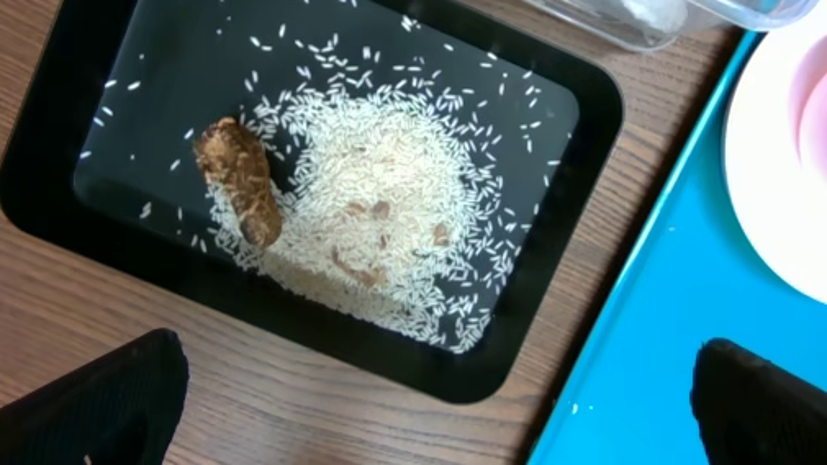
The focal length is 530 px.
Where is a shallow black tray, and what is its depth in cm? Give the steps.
Location: (162, 40)
Edge pixels: (50, 34), (564, 248)
Apparent span = √((564 - 50)² + (248 - 34)²) = 557 px
Real span ≈ 27.4 cm
Distance from the camera = focal length × real span / apparent span = 530 × 27.4 / 557 = 26.1 cm
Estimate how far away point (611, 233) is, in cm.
30.6
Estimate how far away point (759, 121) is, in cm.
28.8
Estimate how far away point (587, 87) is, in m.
0.280
